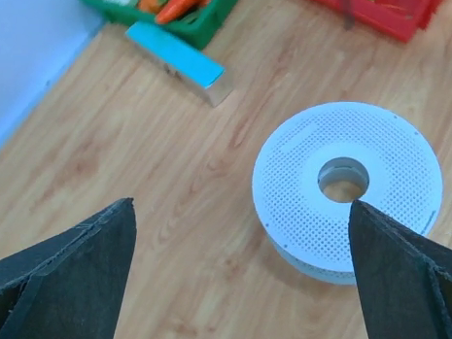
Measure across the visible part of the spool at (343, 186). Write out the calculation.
Real span ≈ 20.1 cm
Opposite edges: (268, 237), (421, 134)
Apparent span = √((421 - 268)² + (237 - 134)²) = 184 px
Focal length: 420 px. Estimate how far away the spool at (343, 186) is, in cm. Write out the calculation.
Distance from the camera = focal length · real span / apparent span = 420 · 20.1 / 184 = 45.9 cm
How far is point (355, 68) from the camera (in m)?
0.597
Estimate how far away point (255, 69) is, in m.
0.631
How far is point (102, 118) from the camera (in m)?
0.647
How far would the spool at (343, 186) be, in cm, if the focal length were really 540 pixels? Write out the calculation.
Distance from the camera = focal length · real span / apparent span = 540 · 20.1 / 184 = 59.0 cm
